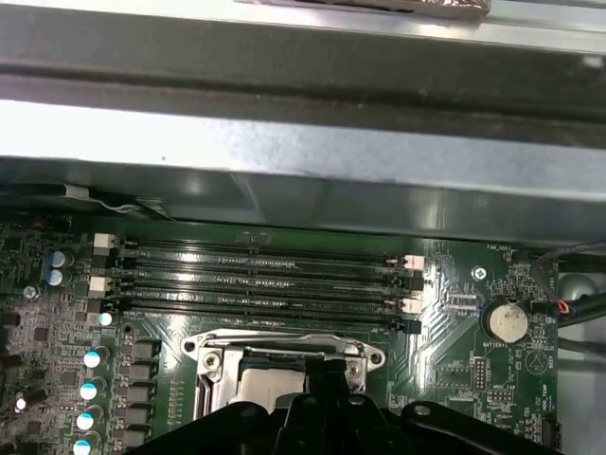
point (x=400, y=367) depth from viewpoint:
19.1 cm
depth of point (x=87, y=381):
18.1 cm
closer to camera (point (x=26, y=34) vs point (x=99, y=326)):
point (x=26, y=34)
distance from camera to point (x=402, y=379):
19.0 cm
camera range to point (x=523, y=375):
19.2 cm
